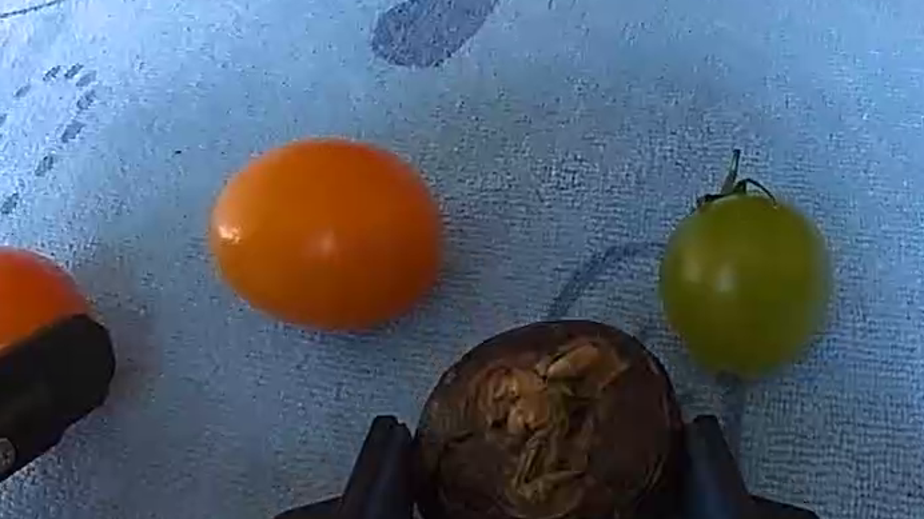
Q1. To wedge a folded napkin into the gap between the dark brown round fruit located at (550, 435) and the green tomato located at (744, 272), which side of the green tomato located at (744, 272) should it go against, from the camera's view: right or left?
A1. left

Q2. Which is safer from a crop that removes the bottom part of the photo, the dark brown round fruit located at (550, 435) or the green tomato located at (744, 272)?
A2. the green tomato

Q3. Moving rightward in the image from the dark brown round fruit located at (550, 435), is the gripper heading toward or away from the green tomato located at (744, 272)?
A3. toward

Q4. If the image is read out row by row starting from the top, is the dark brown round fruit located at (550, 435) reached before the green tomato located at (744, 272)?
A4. no

